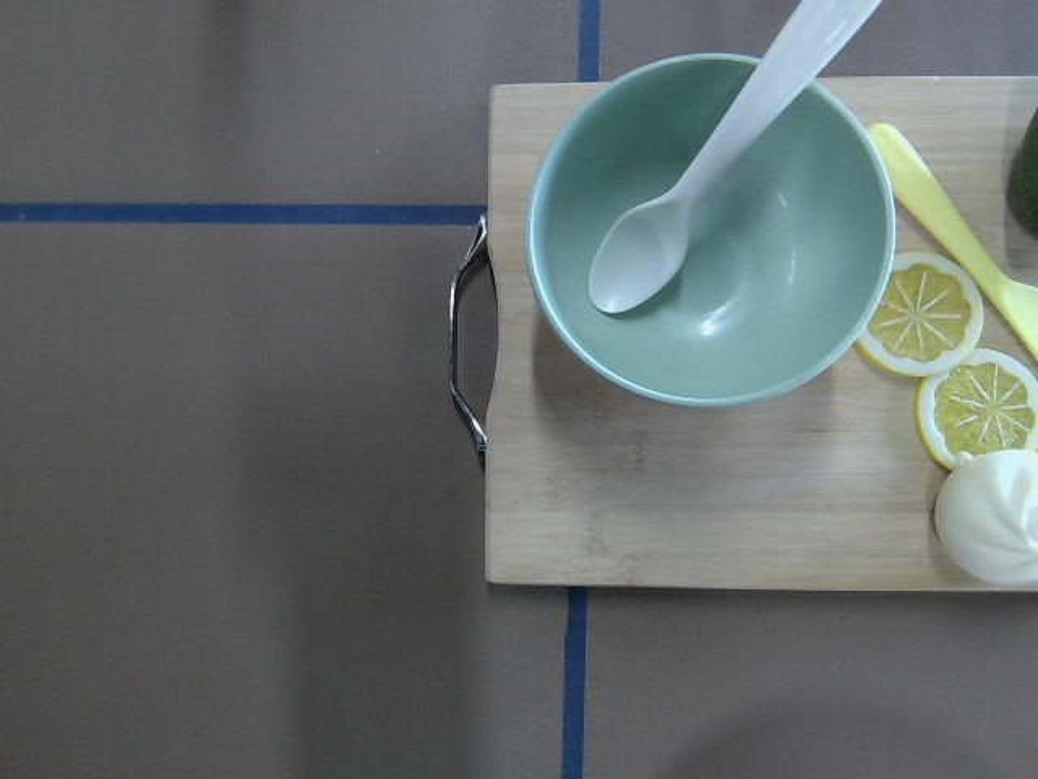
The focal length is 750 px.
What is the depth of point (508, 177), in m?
0.359
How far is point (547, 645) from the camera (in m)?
0.360
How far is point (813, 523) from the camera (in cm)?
34.5
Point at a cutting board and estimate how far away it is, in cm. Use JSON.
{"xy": [798, 490], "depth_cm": 34.6}
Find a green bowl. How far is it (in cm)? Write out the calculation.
Pixel: (780, 283)
Edges: (711, 55), (711, 404)
Span in the image = 404 - 55 = 349 px
Physical span ≈ 13.4 cm
Distance = focal length * physical span / span in the image = 750 * 13.4 / 349 = 28.8 cm
